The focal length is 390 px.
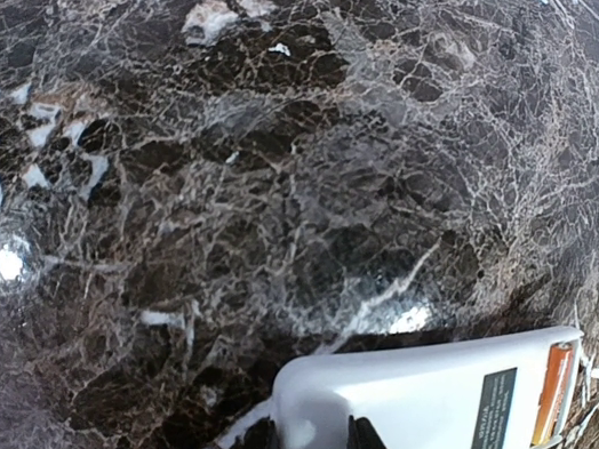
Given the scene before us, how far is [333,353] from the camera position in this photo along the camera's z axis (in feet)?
0.36

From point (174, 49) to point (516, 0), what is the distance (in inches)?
6.05

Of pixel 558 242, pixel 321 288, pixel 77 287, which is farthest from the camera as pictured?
pixel 558 242

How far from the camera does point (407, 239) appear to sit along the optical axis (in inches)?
4.69

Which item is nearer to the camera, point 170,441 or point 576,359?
point 170,441

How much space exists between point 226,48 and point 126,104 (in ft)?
0.10

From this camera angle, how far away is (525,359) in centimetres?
11.4

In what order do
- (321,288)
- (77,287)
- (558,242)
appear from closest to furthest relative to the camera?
1. (77,287)
2. (321,288)
3. (558,242)

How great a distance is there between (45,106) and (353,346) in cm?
11.0

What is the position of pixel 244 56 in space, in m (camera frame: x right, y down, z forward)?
(-0.016, -0.047, 0.102)

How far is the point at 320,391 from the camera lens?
9.2cm

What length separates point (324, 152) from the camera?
11.0cm

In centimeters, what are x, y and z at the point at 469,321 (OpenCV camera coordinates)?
(6.1, 3.5, 12.8)

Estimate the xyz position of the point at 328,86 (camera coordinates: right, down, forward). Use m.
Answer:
(0.008, -0.041, 0.110)

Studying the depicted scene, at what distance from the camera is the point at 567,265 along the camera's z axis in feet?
0.49

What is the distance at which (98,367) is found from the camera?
0.291 ft

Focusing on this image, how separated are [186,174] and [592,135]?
195 mm

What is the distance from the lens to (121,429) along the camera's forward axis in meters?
0.09

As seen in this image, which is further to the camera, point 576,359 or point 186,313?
point 576,359

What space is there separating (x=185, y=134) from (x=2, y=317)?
69mm

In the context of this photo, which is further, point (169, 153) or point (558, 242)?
point (558, 242)

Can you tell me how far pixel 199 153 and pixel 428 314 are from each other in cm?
8.7

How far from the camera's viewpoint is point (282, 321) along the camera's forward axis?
106 mm
